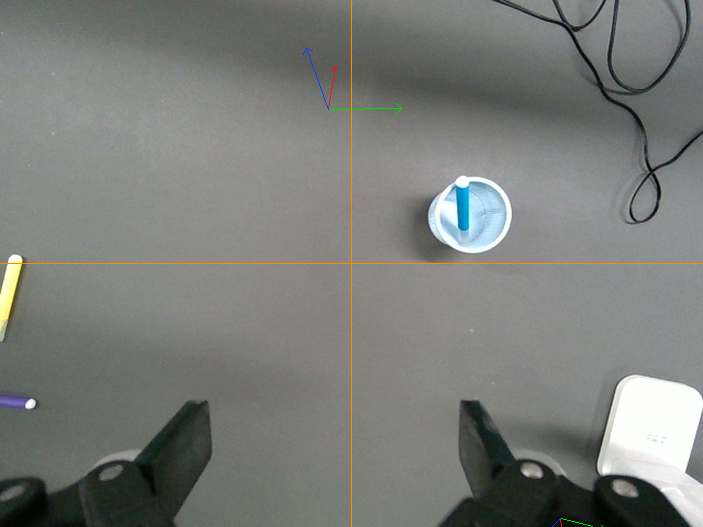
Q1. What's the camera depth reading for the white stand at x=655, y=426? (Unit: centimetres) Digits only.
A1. 61

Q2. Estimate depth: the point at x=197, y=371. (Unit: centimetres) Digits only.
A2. 62

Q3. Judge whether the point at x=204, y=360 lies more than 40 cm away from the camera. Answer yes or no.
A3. Yes

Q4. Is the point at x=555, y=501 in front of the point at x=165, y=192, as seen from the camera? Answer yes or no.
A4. Yes

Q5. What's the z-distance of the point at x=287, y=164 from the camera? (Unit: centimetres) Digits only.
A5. 59

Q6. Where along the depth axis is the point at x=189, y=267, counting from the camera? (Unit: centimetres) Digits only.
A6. 61

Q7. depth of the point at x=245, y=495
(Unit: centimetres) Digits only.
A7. 64

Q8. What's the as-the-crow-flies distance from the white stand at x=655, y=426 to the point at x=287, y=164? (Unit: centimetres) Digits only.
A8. 65

